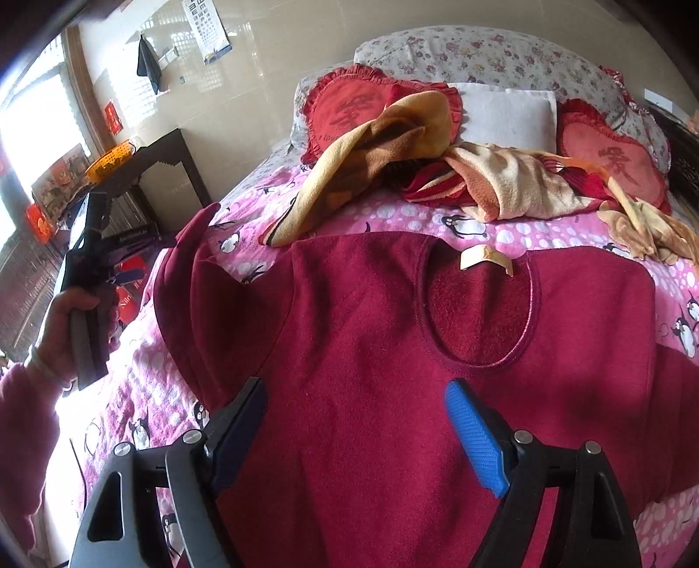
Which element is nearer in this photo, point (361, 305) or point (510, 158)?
point (361, 305)

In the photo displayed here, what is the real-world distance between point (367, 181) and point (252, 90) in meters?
1.211

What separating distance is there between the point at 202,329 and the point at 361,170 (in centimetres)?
21.8

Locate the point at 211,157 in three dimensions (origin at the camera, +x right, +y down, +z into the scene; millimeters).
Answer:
(-834, -908, 1248)

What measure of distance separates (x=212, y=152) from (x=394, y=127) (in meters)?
1.499

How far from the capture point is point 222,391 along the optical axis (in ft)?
0.653

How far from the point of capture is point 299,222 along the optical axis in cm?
25.4

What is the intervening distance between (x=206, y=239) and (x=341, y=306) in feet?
0.838

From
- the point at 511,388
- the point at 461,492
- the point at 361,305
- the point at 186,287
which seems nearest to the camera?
the point at 461,492

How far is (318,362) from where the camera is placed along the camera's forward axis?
0.648 feet

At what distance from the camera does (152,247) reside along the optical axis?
0.254 m

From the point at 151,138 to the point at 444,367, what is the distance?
2.063 meters

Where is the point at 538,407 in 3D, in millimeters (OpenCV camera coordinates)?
(117, 61, 131)

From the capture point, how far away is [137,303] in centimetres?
109.8

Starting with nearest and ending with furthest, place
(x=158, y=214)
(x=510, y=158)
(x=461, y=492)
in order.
(x=461, y=492)
(x=510, y=158)
(x=158, y=214)

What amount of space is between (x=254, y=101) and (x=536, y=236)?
1.350 metres

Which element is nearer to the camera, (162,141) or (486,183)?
(486,183)

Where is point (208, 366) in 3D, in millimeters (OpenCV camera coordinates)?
(-125, 49, 209)

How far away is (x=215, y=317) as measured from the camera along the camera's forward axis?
8.56 inches

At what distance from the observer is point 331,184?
254 millimetres

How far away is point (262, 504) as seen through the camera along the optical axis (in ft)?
0.505

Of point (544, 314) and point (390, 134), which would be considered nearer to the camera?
point (544, 314)

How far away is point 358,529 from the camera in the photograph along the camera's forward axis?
0.444 feet
